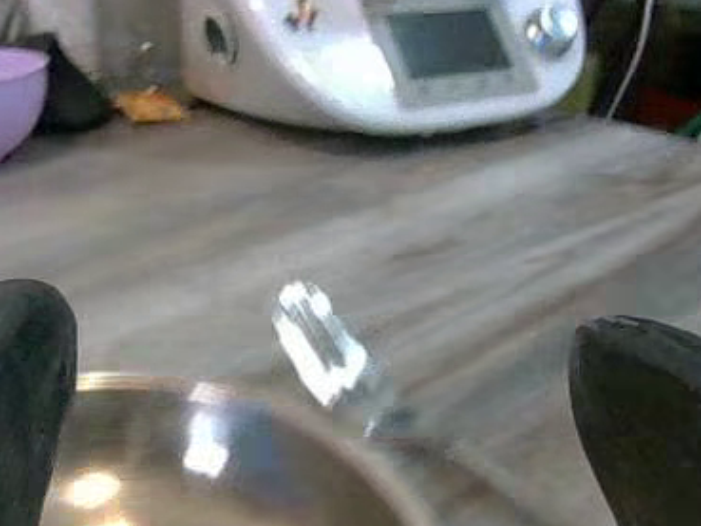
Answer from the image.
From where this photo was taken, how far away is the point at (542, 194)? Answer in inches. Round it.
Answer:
18
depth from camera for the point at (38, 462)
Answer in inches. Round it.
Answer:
3
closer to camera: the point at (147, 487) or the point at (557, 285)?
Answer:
point at (147, 487)
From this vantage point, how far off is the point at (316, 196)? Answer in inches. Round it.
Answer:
18
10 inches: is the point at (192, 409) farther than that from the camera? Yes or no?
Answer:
no
